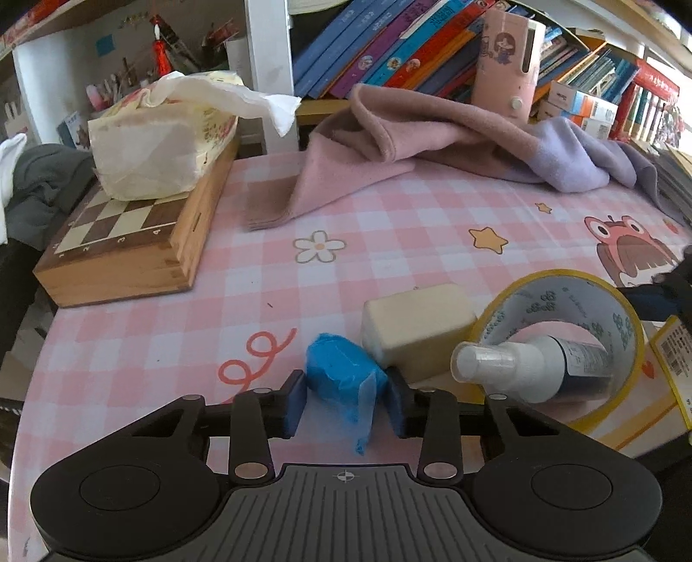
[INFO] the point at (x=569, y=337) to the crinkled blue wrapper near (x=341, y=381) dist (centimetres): 16.7
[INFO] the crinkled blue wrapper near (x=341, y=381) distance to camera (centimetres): 13.0
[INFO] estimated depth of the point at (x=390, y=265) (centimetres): 22.9
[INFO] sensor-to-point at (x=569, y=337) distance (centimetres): 18.6
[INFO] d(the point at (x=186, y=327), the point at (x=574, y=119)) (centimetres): 56.6
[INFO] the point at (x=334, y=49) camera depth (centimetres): 33.1
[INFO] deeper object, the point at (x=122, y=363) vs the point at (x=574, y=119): point at (x=574, y=119)
